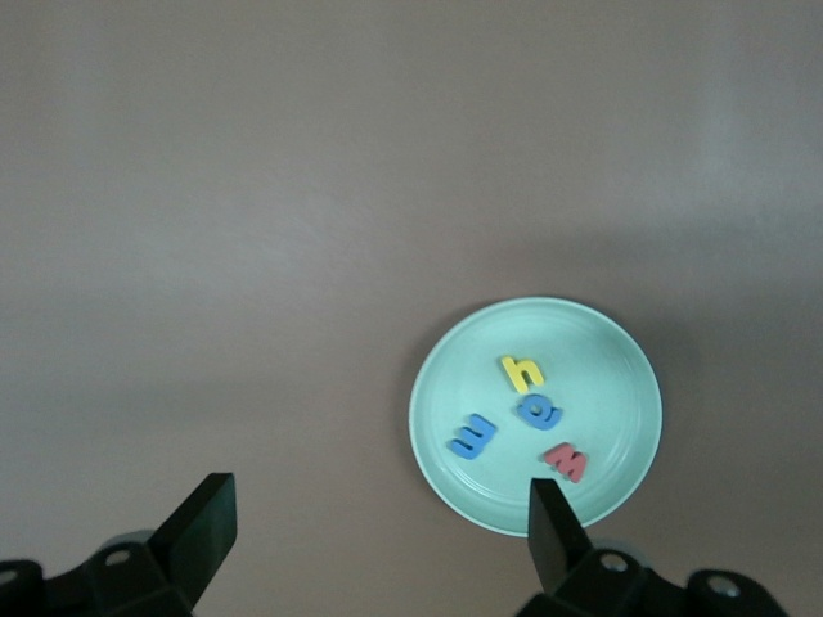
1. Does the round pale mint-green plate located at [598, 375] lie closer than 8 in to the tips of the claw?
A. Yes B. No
B
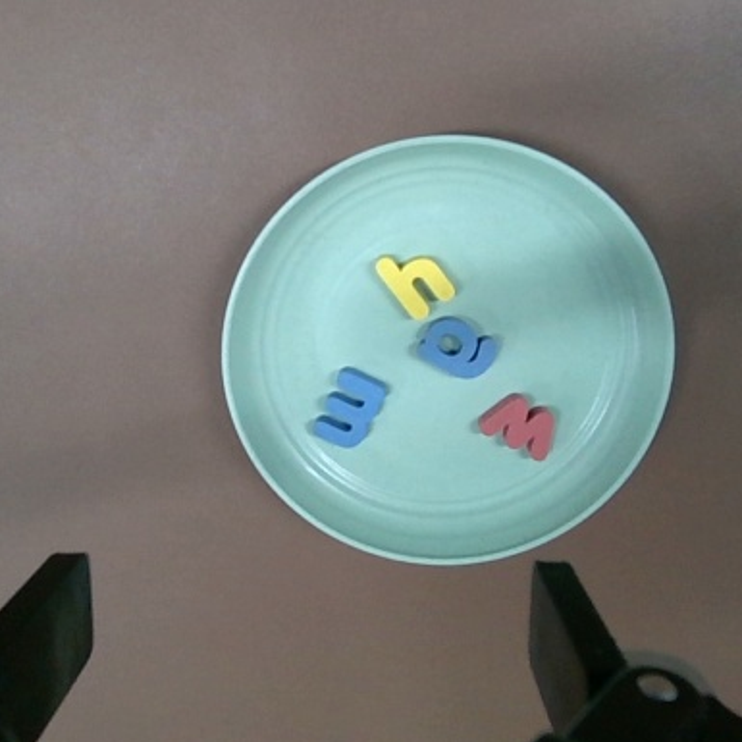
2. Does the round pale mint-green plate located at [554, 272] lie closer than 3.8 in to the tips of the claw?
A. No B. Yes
A
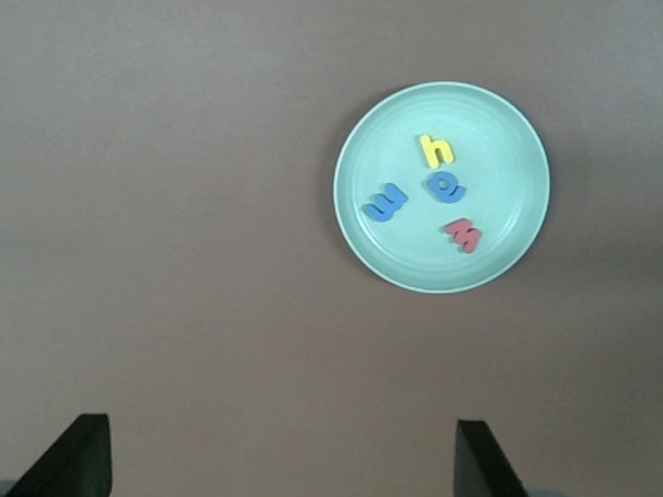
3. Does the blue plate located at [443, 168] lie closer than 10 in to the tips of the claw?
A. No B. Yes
A
